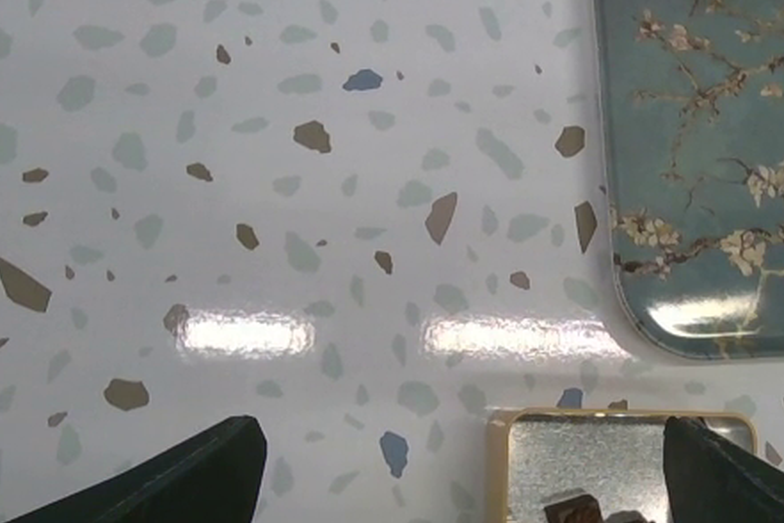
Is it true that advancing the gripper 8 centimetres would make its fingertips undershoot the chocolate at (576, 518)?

No

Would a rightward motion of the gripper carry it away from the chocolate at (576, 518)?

No

